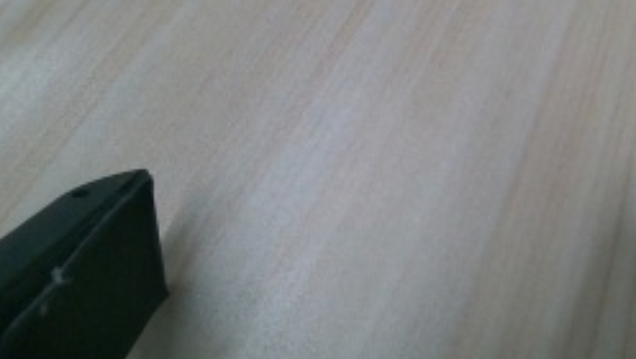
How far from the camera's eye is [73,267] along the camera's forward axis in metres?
0.066

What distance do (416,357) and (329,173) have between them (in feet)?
0.122

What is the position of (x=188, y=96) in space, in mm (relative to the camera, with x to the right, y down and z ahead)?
(-26, -17, 117)

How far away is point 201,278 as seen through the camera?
3.98 inches

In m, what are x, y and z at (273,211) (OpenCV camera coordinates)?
(-0.008, 0.006, 0.105)

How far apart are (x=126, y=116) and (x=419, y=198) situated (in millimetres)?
61

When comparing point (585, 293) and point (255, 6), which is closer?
point (585, 293)

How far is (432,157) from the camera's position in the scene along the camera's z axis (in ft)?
0.353

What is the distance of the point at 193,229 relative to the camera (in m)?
0.105

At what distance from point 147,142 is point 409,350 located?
6.4 centimetres

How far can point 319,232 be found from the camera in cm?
10.3

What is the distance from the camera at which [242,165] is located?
110 millimetres

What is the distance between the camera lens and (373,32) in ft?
0.397

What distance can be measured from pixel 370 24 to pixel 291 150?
3.5 centimetres

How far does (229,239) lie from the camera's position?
0.340 feet

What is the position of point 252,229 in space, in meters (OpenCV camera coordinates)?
(-0.012, 0.009, 0.104)

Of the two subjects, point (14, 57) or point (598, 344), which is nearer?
point (598, 344)

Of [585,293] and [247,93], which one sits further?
[247,93]

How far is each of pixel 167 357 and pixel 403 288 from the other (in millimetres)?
41

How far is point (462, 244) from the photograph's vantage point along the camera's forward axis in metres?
0.100

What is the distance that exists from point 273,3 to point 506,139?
60 mm
